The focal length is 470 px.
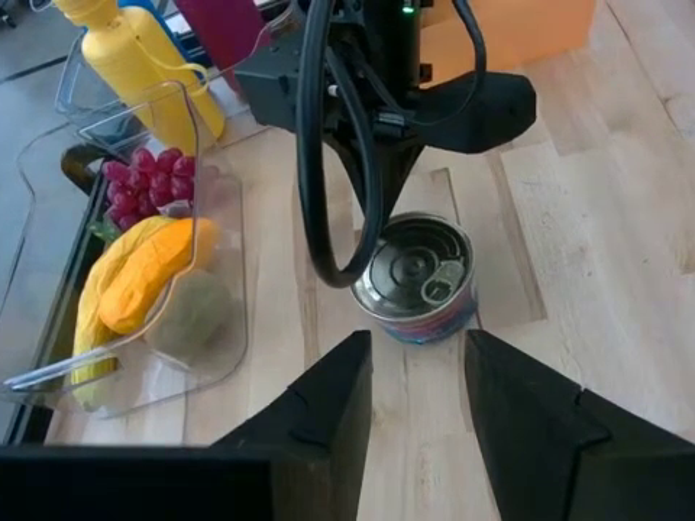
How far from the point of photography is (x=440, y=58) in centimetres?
42.4

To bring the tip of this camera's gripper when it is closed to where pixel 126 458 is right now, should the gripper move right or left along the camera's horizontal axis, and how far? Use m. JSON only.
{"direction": "left", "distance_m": 0.034}

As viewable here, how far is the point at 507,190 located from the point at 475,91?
0.16 metres

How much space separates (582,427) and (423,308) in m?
0.23

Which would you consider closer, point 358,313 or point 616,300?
point 616,300

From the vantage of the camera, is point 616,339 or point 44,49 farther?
point 44,49

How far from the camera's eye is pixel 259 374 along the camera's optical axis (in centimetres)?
35.7

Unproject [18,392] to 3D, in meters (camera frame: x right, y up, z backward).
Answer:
(-0.207, -0.084, -0.306)

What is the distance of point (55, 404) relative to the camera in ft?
1.30

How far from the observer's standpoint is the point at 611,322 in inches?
11.24

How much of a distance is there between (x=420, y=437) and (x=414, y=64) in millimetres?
224

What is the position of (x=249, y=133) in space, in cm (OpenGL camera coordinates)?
(-10.5, 13.8, -51.9)

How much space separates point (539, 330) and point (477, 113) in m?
0.15

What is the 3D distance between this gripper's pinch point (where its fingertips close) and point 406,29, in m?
0.20

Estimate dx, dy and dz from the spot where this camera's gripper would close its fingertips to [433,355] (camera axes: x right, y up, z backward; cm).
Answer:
(4.2, -4.4, -20.8)

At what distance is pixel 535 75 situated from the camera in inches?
16.60

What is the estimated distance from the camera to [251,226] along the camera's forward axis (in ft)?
1.45

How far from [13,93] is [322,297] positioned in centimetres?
367.0

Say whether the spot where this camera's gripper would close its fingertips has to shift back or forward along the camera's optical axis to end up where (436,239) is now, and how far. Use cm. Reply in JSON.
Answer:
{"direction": "forward", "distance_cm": 19.2}

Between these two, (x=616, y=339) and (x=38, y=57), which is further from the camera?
(x=38, y=57)

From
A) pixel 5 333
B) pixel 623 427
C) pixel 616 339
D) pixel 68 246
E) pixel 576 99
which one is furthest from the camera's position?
pixel 68 246

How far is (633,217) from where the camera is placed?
317 mm

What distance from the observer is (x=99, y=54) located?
0.42 m

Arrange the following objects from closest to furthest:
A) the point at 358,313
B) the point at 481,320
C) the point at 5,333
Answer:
1. the point at 481,320
2. the point at 358,313
3. the point at 5,333

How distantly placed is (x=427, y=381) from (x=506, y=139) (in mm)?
162

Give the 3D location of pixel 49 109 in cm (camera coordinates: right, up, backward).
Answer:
(-174.1, 88.8, -285.4)

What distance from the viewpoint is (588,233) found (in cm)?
32.2
